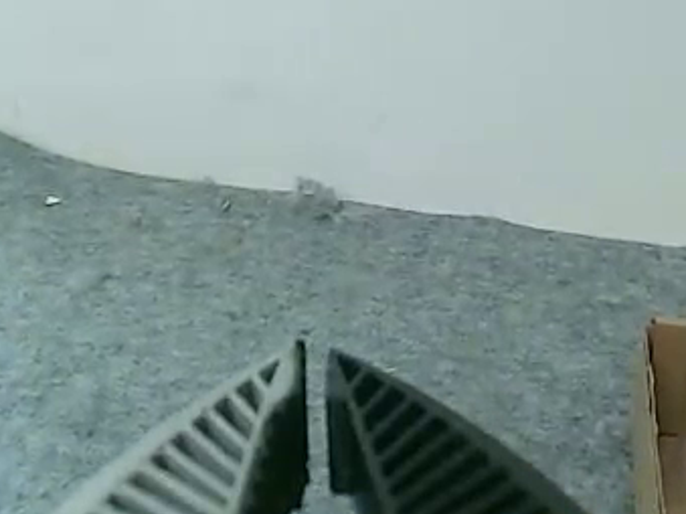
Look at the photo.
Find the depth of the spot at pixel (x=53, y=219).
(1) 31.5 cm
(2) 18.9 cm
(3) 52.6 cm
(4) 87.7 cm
(3) 52.6 cm

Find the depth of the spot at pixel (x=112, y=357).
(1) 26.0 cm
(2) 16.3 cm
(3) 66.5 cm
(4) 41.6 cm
(4) 41.6 cm

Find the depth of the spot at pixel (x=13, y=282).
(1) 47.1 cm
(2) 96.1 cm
(1) 47.1 cm

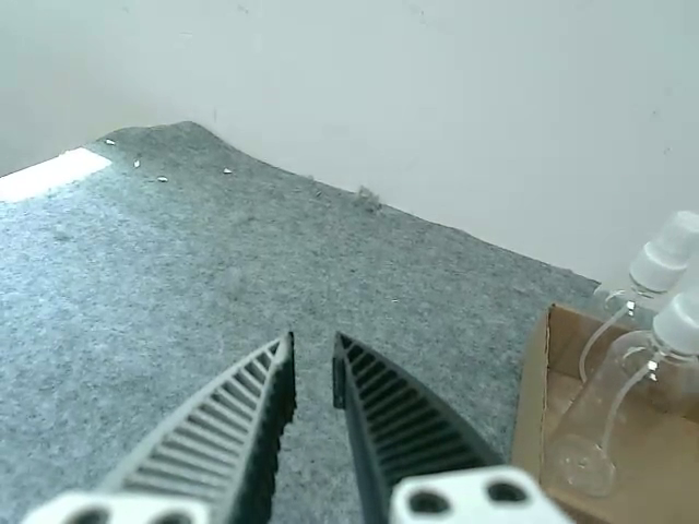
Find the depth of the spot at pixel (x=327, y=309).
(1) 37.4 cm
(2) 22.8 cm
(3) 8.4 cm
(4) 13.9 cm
(1) 37.4 cm

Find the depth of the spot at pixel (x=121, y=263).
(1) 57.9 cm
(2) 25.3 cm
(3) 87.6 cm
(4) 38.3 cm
(4) 38.3 cm

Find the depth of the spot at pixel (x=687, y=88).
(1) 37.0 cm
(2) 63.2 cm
(1) 37.0 cm

